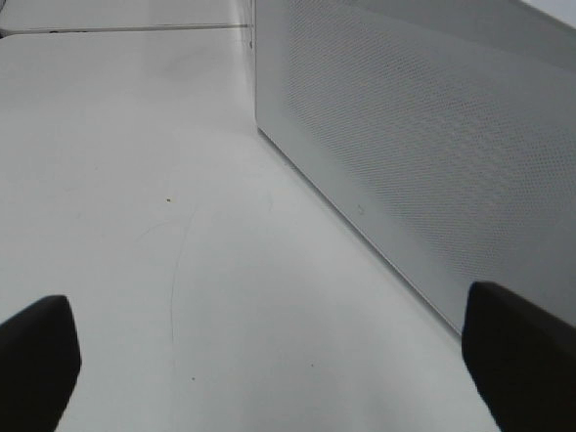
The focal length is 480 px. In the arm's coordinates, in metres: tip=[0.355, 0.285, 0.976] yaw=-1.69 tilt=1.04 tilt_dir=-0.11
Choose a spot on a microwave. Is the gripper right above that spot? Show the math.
Microwave: pixel (431, 147)
Where the gripper would land: below the picture
Offset right in the picture ≈ 0.105 m
Offset up in the picture ≈ 0.182 m
Picture right, in the arm's axes = (cos(yaw), sin(yaw)) = (cos(-1.69), sin(-1.69)) = (-0.119, -0.993)
Picture up, in the arm's axes = (-sin(yaw), cos(yaw)) = (0.993, -0.119)
Move = offset right × picture right + offset up × picture up = 0.105 × (-0.119, -0.993) + 0.182 × (0.993, -0.119) = (0.168, -0.126) m
New position = tip + move = (0.355, 0.285) + (0.168, -0.126) = (0.523, 0.159) m
Distance to move = √(0.168² + (-0.126)²) = 0.210 m
Lined up (within 0.02 m)? 0.210 ≥ 0.02, so no
